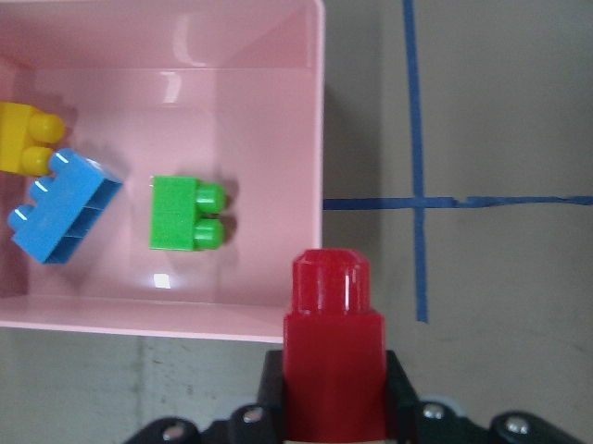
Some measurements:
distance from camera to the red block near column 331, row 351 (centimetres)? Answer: 13.2 cm
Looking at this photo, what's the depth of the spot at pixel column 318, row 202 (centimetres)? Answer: 28.8 cm
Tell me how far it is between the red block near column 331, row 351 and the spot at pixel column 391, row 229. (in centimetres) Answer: 26.4 cm
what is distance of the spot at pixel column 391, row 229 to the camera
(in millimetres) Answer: 384 mm
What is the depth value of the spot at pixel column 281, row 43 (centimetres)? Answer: 36.4 cm
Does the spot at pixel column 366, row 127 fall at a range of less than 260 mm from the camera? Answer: no
